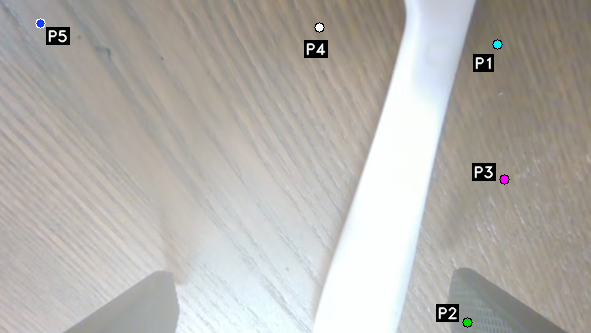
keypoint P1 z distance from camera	3.2 inches
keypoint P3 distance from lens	3.7 inches
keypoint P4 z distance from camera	3.1 inches
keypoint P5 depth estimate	3.1 inches
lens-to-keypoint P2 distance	3.4 inches
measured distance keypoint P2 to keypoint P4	2.9 inches
